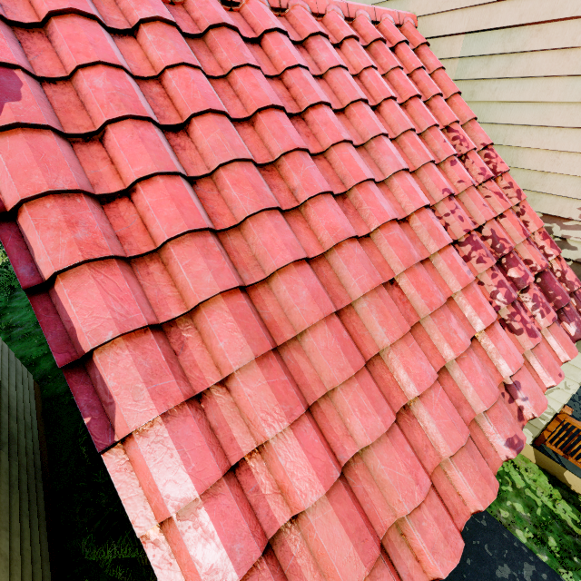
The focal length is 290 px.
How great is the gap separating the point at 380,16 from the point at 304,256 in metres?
3.87

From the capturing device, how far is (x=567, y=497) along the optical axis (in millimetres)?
4945

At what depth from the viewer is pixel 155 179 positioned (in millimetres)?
1779

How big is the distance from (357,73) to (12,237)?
3.47 m

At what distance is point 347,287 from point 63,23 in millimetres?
2558

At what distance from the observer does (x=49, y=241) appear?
145 cm

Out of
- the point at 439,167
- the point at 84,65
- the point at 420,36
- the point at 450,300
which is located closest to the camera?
the point at 84,65

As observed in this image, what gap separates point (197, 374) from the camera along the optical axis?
161 centimetres

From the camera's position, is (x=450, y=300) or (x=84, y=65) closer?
(x=84, y=65)

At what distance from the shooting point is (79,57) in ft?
5.95

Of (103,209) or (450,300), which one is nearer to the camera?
(103,209)

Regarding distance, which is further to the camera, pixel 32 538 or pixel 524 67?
pixel 32 538

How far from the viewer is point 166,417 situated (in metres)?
1.43

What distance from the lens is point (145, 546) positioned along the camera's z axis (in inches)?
52.2

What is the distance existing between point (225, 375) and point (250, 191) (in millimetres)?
1234

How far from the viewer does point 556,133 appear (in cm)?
353

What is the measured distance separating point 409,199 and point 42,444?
25.8 ft

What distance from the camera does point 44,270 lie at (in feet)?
4.70

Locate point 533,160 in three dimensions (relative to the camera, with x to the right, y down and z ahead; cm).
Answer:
(316, -169, 378)

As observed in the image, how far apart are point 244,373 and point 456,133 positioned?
3872 millimetres

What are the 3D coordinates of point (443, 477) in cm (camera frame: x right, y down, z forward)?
(111, 135, 210)

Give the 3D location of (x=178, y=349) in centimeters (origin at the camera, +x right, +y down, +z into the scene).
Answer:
(-62, 33, 162)

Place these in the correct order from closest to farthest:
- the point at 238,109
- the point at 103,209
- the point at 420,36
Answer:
the point at 103,209 → the point at 238,109 → the point at 420,36
